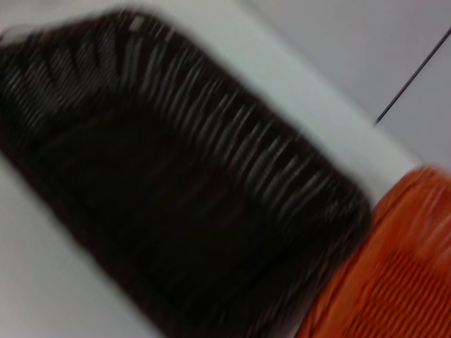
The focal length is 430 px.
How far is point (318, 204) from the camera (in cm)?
36.2
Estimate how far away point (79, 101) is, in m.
0.415
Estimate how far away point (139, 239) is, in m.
0.365
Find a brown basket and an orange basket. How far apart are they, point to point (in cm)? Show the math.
Brown basket: pixel (206, 205), depth ≈ 39.7 cm
Orange basket: pixel (390, 291), depth ≈ 38.3 cm
Difference in the image plane ≈ 18.1 cm
Depth difference = 39.7 − 38.3 = 1.4 cm
Distance = √(difference in the image plane² + depth difference²) = √(18.1² + 1.4²) = 18.2 cm
